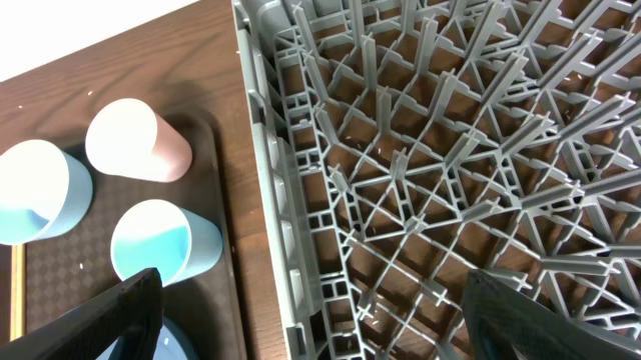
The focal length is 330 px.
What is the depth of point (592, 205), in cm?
27.7
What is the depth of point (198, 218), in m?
0.321
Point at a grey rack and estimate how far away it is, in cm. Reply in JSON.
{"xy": [511, 170], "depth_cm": 29.7}
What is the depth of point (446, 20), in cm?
34.9
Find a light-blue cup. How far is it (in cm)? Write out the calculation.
Location: (45, 179)
Endpoints: (46, 141), (46, 238)
Size in the image = 238 - 141 = 97 px
Physical size ≈ 11.4 cm
Depth = focal length × physical size / size in the image = 330 × 11.4 / 97 = 38.8 cm
